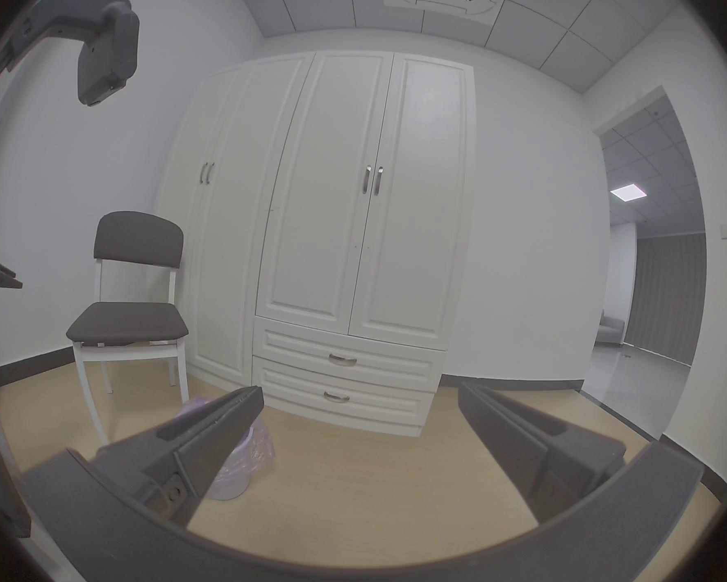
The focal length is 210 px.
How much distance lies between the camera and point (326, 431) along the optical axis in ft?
2.69

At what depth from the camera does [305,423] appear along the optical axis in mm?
847

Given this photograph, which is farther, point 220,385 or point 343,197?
point 220,385

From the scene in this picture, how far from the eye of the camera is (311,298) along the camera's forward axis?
0.81 m

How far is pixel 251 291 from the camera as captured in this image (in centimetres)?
82.2

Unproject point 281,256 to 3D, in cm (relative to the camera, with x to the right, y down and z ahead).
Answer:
(-32.4, -13.6, 79.9)

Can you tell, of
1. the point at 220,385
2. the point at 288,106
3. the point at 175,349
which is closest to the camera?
the point at 175,349

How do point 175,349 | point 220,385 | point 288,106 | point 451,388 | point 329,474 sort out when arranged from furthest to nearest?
point 451,388 > point 220,385 > point 288,106 > point 329,474 > point 175,349

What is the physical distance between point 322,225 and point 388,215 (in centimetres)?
25.1

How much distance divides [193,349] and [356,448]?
35.76 inches

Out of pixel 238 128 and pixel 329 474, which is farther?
pixel 238 128

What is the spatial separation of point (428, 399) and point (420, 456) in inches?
9.82

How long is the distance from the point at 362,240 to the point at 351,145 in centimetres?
39.2

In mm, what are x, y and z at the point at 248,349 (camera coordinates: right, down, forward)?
(-503, 260, 851)

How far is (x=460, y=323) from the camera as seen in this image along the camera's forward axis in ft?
4.34

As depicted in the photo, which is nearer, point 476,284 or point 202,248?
point 202,248

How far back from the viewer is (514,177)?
1.18m

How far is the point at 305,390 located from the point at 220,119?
54.33 inches

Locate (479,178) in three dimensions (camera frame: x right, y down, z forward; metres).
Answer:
(0.772, -0.735, 1.199)

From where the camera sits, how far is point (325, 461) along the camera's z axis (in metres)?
0.66

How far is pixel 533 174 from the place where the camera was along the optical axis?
3.829 ft

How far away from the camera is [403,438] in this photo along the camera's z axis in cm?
84.7

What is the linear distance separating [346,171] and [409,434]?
3.748 ft
